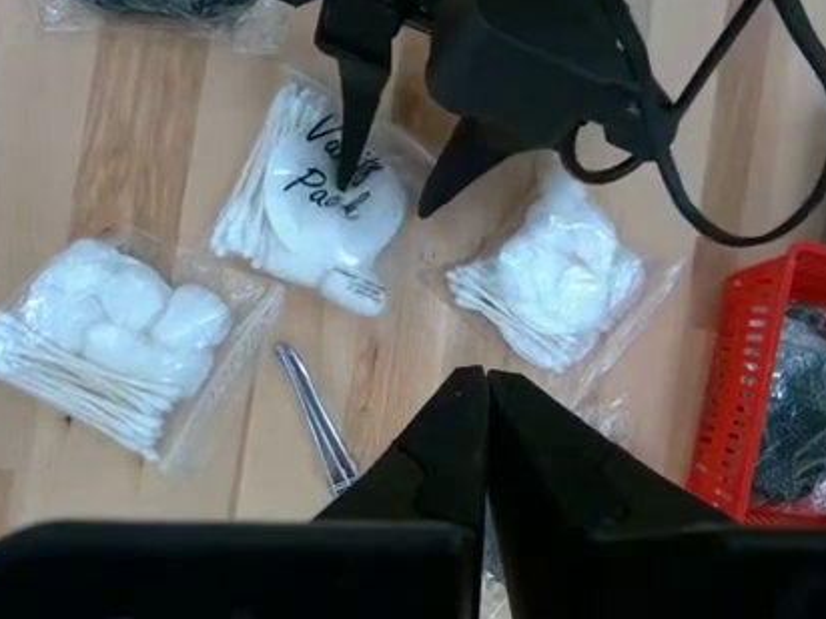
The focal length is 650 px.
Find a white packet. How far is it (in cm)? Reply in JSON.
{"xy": [309, 233], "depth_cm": 28.6}
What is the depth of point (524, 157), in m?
0.331
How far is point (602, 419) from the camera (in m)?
0.341
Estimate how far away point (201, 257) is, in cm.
29.6
